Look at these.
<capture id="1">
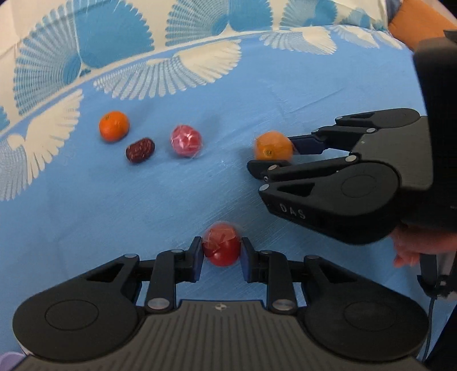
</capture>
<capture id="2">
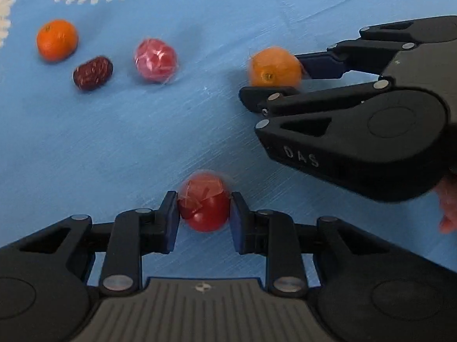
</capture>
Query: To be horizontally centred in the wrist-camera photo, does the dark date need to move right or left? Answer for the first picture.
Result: Right
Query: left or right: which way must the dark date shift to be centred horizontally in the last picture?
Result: Right
